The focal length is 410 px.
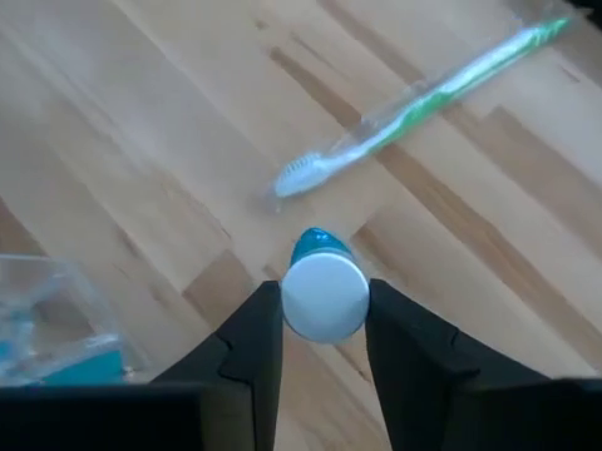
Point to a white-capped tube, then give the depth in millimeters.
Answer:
[324, 292], 99 millimeters

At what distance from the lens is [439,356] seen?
0.066 m

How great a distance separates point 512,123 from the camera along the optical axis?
0.230 meters

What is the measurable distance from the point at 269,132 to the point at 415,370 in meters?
0.190

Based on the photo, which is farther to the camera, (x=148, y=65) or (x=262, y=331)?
(x=148, y=65)

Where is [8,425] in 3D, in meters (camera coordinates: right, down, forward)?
(-0.026, 0.018, 0.035)

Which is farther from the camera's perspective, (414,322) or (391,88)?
(391,88)

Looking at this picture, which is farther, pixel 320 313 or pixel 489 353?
pixel 320 313

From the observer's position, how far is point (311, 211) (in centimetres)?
23.2

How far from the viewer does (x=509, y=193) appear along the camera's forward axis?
0.226 m

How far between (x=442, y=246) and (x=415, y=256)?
0.015 metres

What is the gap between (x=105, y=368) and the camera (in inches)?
8.82

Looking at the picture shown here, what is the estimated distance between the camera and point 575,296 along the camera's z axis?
0.219m

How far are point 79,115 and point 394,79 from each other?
0.192 metres

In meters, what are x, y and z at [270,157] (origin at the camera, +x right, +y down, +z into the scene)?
(-0.018, -0.040, 0.237)

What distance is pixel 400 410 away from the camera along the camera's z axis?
0.078 meters

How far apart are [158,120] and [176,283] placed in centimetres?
9.9

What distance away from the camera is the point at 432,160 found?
0.231m
